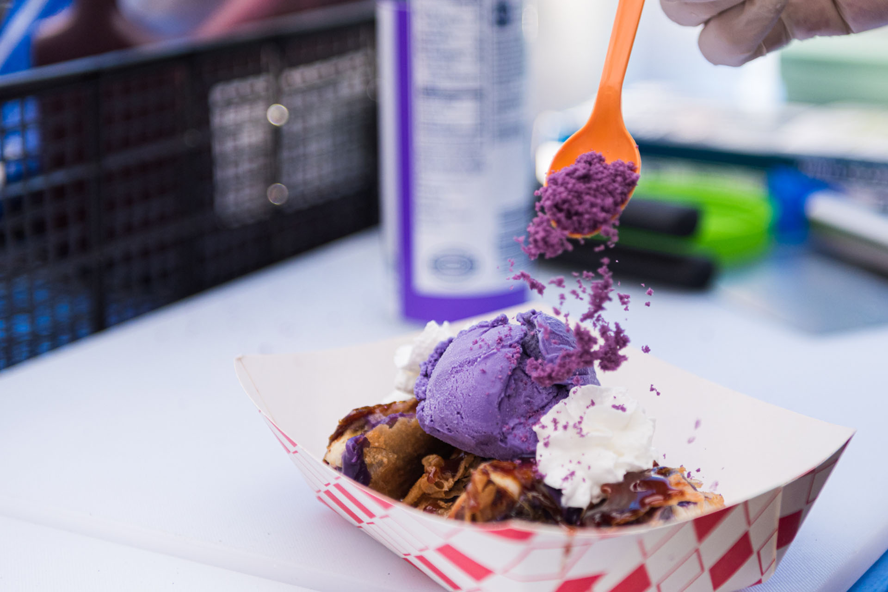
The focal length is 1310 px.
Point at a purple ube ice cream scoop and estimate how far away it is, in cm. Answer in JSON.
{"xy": [494, 385], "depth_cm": 38.5}
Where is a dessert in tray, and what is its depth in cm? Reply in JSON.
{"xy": [512, 435], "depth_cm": 38.2}
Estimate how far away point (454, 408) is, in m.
0.388
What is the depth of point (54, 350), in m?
0.573
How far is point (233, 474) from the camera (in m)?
0.453
